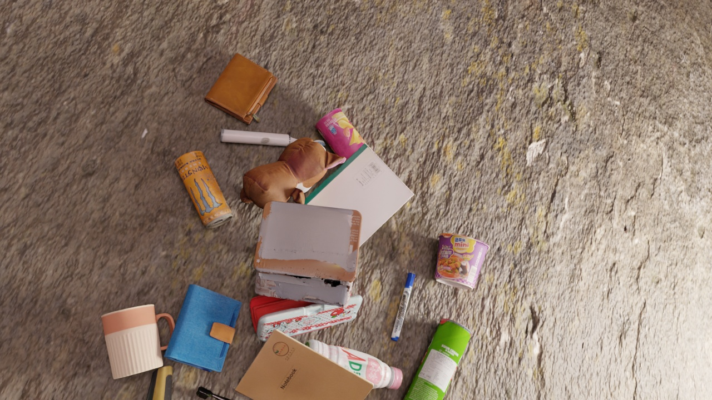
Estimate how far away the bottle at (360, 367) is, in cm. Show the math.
Edges: (308, 340), (400, 385)
Physical size ≈ 19.5 cm
Apparent size = √((400 − 308)² + (385 − 340)²) = 102 px
Focal length ≈ 510 px
Distance from the camera = focal length × physical size / apparent size = 510 × 19.5 / 102 = 97.5 cm
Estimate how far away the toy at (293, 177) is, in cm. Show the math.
Edges: (241, 201), (325, 147)
Physical size ≈ 19.8 cm
Apparent size = √((325 − 241)² + (201 − 147)²) = 100 px
Distance from the camera = focal length × physical size / apparent size = 510 × 19.8 / 100 = 101.0 cm
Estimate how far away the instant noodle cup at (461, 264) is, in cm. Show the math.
Edges: (465, 236), (453, 286)
Physical size ≈ 11.1 cm
Apparent size = √((465 − 453)² + (286 − 236)²) = 51 px
Distance from the camera = focal length × physical size / apparent size = 510 × 11.1 / 51 = 111.0 cm
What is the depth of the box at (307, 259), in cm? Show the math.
Edges: (255, 247), (357, 259)
Physical size ≈ 18.5 cm
Apparent size = √((357 − 255)² + (259 − 247)²) = 103 px
Distance from the camera = focal length × physical size / apparent size = 510 × 18.5 / 103 = 91.6 cm
